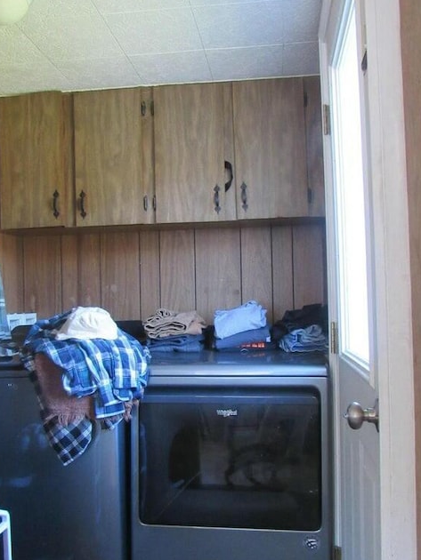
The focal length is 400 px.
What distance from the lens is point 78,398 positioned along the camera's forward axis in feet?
4.18

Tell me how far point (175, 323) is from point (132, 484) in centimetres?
65

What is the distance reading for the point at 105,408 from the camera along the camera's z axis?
1.26 meters

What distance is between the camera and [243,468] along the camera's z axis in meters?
1.34

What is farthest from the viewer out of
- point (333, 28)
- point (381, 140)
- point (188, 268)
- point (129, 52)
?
point (188, 268)

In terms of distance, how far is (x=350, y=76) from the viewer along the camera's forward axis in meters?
1.16

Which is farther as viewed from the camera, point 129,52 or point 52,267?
point 52,267

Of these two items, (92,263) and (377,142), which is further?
(92,263)

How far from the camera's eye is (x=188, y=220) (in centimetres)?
178

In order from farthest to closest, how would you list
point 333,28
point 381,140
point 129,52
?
point 129,52
point 333,28
point 381,140

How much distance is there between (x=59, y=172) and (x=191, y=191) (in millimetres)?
618

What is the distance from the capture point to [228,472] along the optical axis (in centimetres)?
135

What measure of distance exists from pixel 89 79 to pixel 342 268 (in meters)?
1.39

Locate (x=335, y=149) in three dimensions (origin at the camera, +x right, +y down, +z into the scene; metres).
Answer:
(0.39, -0.40, 1.22)

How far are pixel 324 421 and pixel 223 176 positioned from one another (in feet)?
3.56

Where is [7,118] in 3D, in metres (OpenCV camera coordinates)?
(-0.93, -0.74, 1.89)

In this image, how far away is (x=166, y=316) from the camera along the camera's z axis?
1817 mm

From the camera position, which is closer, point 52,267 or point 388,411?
point 388,411

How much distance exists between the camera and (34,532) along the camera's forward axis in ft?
4.52

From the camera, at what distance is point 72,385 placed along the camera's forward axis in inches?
48.3

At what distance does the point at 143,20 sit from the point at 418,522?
5.26 ft

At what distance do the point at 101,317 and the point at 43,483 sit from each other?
1.96ft

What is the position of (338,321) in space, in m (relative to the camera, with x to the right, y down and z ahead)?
(0.42, 0.14, 1.29)
